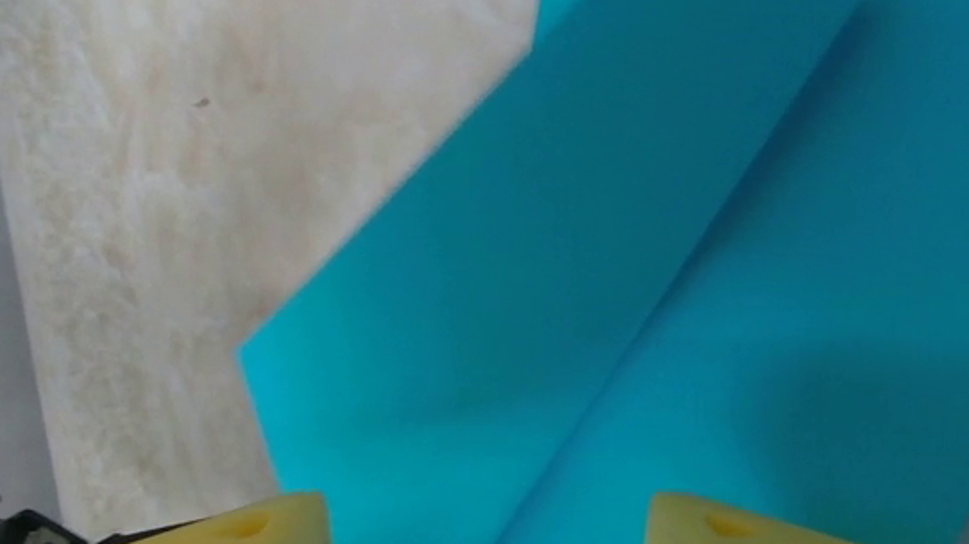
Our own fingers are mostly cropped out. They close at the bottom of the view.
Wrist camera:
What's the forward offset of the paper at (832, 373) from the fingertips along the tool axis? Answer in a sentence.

For the fingertips to be even with the paper at (832, 373), the arm must advance 0.014 m.

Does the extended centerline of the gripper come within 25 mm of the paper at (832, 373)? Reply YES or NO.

NO

